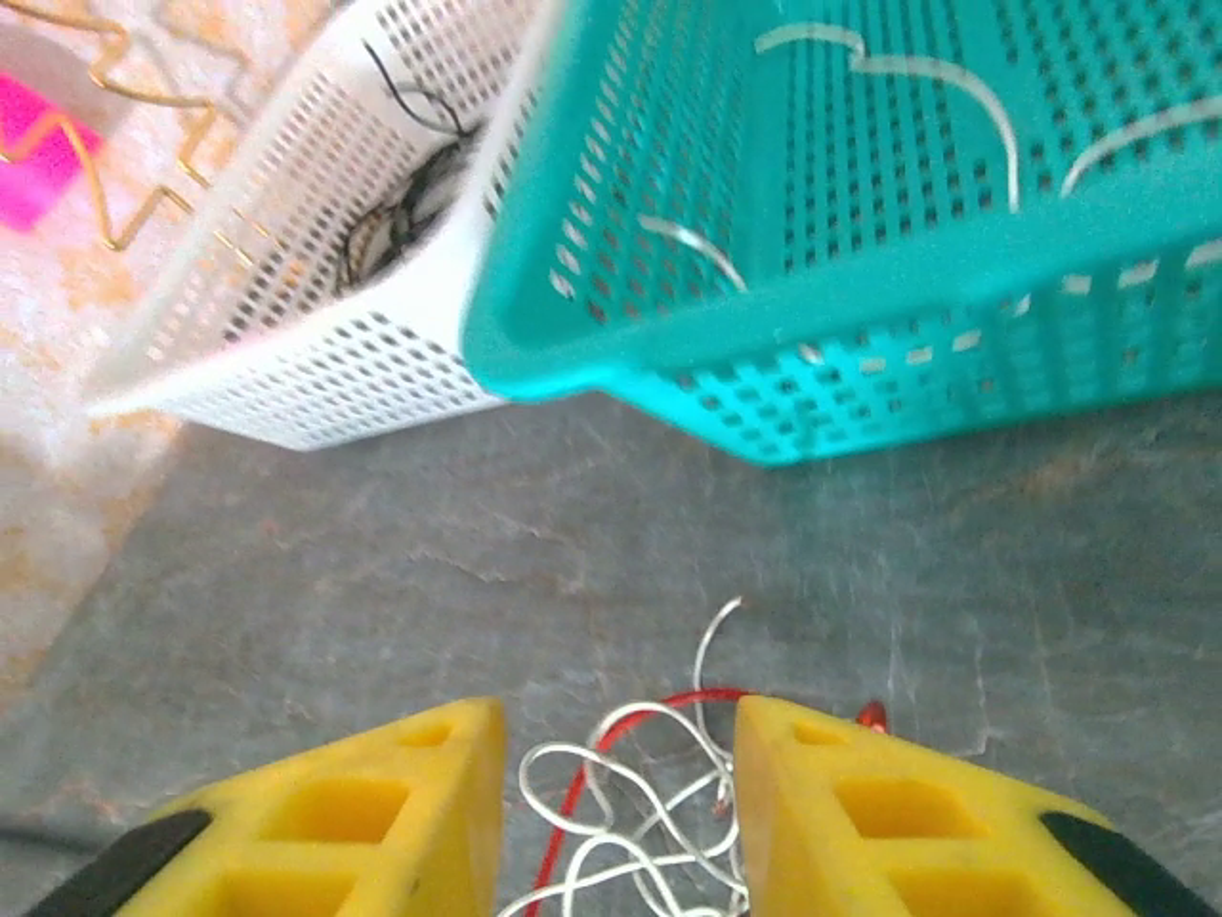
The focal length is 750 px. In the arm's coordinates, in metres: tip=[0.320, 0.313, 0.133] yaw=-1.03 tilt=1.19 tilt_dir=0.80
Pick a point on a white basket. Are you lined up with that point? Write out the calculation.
White basket: pixel (289, 344)
Going straight down, the gripper lands at: (896, 871)
Error right in the picture ≈ -0.145 m
Error up in the picture ≈ 0.159 m
Picture right, in the arm's axes = (cos(yaw), sin(yaw)) = (cos(-1.03), sin(-1.03)) = (0.515, -0.857)
Picture up, in the arm's axes = (-sin(yaw), cos(yaw)) = (0.857, 0.515)
Move = error right × picture right + error up × picture up = -0.145 × (0.515, -0.857) + 0.159 × (0.857, 0.515) = (0.062, 0.206) m
New position = tip + move = (0.320, 0.313) + (0.062, 0.206) = (0.382, 0.519) m
Distance to move = √(0.062² + 0.206²) = 0.215 m
Lined up (within 0.02 m)? 0.215 ≥ 0.02, so no
